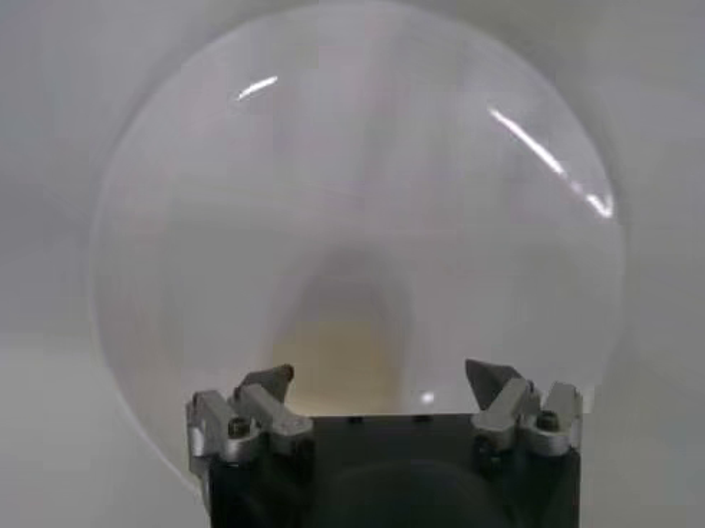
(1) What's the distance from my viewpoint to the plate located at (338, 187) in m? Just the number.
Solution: 0.304
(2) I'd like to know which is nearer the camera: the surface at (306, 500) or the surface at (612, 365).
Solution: surface at (306, 500)
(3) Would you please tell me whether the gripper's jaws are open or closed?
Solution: Open
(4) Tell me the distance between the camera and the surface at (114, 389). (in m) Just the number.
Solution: 0.281
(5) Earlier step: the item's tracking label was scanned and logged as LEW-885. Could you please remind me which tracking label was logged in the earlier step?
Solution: The tracking label logged earlier was LEW-885.
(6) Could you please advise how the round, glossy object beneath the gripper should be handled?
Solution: Gently, by its rim
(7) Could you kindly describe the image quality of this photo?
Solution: Soft and slightly blurry
